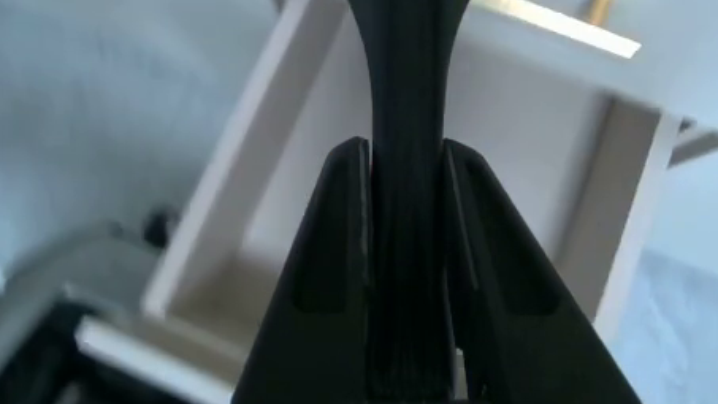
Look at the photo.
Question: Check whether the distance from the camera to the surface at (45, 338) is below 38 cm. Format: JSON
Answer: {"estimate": false}

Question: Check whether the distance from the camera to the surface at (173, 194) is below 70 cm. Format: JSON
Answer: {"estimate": false}

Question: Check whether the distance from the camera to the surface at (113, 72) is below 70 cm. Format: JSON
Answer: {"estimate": false}

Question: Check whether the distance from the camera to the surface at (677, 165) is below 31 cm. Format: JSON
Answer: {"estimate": false}

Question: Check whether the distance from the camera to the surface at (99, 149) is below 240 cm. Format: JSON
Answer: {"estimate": true}

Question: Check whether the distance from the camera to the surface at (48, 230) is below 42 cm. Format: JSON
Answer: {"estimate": false}

